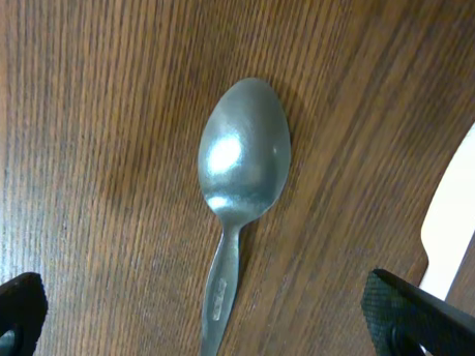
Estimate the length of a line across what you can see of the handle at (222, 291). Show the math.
Actual size ≈ 1.1 cm
Edge pixels: (206, 289), (235, 294)
Size in pixels = sqrt((235 - 206)^2 + (294 - 289)^2) = 29 px
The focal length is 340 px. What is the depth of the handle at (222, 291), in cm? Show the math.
Depth = focal length * actual size / size in pixels = 340 * 1.1 / 29 = 12.9 cm
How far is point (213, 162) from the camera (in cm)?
10.0
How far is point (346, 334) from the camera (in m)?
0.16
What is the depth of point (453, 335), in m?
0.06
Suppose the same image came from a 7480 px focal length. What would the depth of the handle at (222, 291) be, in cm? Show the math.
Depth = focal length * actual size / size in pixels = 7480 * 1.1 / 29 = 283.7 cm
